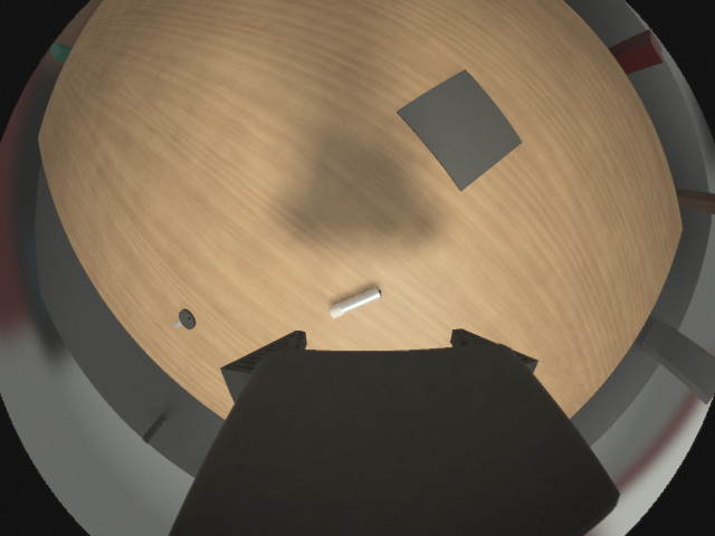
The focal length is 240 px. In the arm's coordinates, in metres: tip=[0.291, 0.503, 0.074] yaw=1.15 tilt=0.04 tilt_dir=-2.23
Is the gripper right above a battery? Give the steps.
Battery: pixel (355, 302)
Spot straight below the gripper: (377, 292)
Offset right in the image: about -0.017 m
Offset up in the image: about -0.008 m
Image right, in the arm's axes = (cos(yaw), sin(yaw)) = (cos(1.15), sin(1.15)) = (0.408, 0.913)
Image up, in the arm's axes = (-sin(yaw), cos(yaw)) = (-0.913, 0.408)
Move = offset right * image right + offset up * image up = -0.017 * (0.408, 0.913) + (-0.008) * (-0.913, 0.408) = (0.000, -0.019) m
Goal = tip + move = (0.291, 0.503) + (0.000, -0.019) = (0.291, 0.484) m
Distance to move = sqrt(0.000^2 + (-0.019)^2) = 0.019 m
Lined up (within 0.02 m)? 0.019 < 0.02, so yes
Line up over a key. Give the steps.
Key: pixel (186, 319)
Spot straight below the gripper: (377, 292)
Offset right in the image: about -0.210 m
Offset up in the image: about -0.045 m
Image right, in the arm's axes = (cos(yaw), sin(yaw)) = (cos(1.15), sin(1.15)) = (0.408, 0.913)
Image up, in the arm's axes = (-sin(yaw), cos(yaw)) = (-0.913, 0.408)
Move = offset right * image right + offset up * image up = -0.210 * (0.408, 0.913) + (-0.045) * (-0.913, 0.408) = (-0.045, -0.210) m
Goal = tip + move = (0.291, 0.503) + (-0.045, -0.210) = (0.246, 0.293) m
Distance to move = sqrt((-0.045)^2 + (-0.210)^2) = 0.215 m
Lined up already (within 0.02 m)? 0.215 >= 0.02, so no
